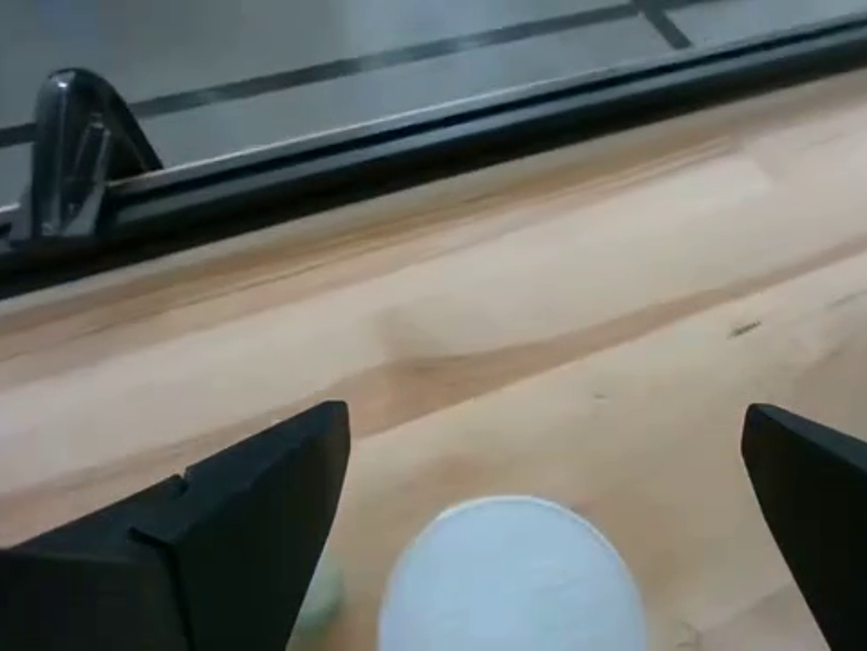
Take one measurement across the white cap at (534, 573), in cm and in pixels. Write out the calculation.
Physical span ≈ 4.1 cm
Opposite edges: (392, 573), (631, 573)
Apparent span = 631 − 392 = 239 px
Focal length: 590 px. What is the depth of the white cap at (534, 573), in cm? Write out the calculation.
Depth = focal length × physical span ÷ apparent span = 590 × 4.1 ÷ 239 = 10.1 cm
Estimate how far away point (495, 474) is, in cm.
18.0
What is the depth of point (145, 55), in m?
1.591
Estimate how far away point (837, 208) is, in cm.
25.1
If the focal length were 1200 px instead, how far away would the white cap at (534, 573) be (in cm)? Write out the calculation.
Depth = focal length × physical span ÷ apparent span = 1200 × 4.1 ÷ 239 = 20.6 cm
